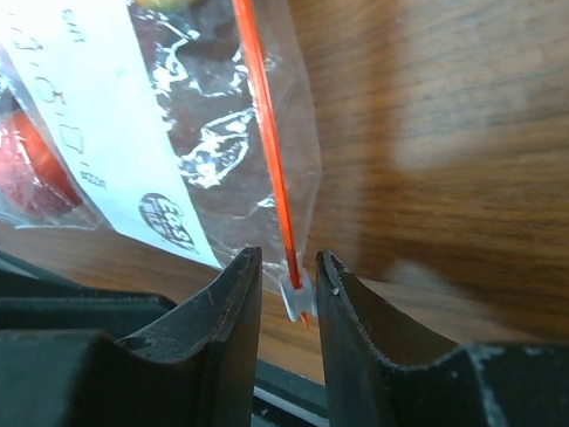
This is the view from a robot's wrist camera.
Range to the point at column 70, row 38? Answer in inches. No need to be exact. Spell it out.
five inches
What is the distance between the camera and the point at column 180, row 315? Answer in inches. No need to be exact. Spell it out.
four inches
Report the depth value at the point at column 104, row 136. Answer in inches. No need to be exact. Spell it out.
six inches
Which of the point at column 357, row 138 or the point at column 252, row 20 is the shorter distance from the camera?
the point at column 252, row 20
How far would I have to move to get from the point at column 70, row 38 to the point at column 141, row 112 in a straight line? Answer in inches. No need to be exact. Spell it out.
one inch
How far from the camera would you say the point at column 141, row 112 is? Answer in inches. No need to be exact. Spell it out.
five inches
